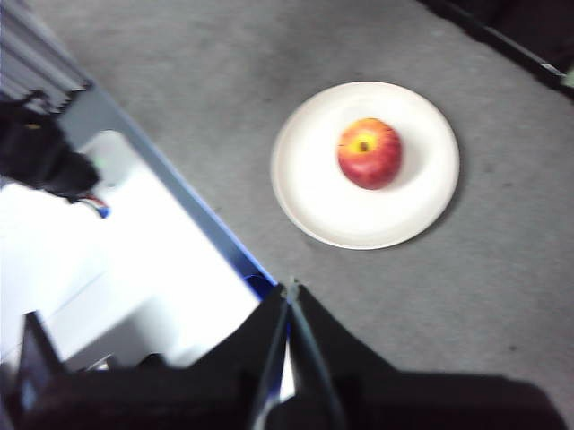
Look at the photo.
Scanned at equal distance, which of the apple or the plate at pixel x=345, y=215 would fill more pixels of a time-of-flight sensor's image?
The plate.
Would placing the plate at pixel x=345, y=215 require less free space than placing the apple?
No.
